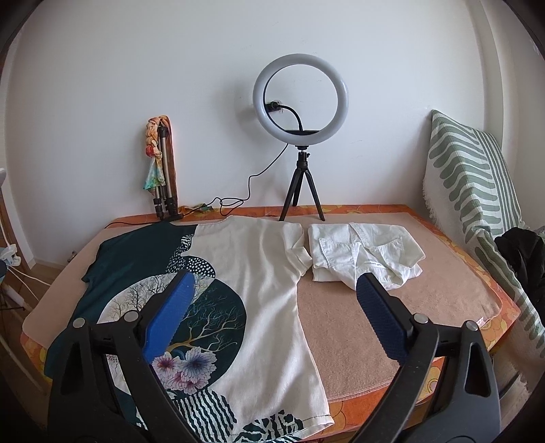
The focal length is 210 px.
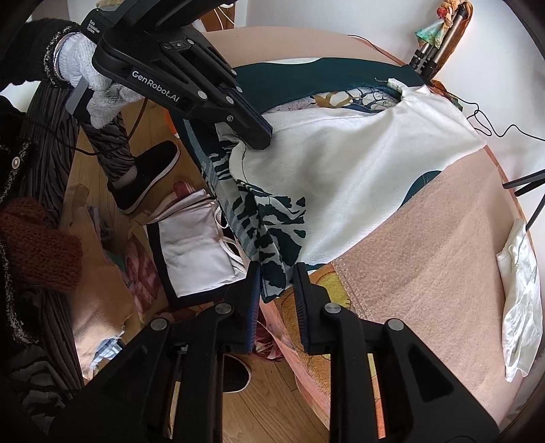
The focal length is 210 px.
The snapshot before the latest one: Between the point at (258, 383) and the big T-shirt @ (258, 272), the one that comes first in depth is the point at (258, 383).
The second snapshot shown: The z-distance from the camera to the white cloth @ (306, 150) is 0.163 metres.
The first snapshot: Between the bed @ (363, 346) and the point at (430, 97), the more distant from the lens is the point at (430, 97).
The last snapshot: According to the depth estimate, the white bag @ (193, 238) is 0.462 metres from the camera.
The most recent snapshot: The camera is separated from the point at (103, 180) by 0.546 metres.
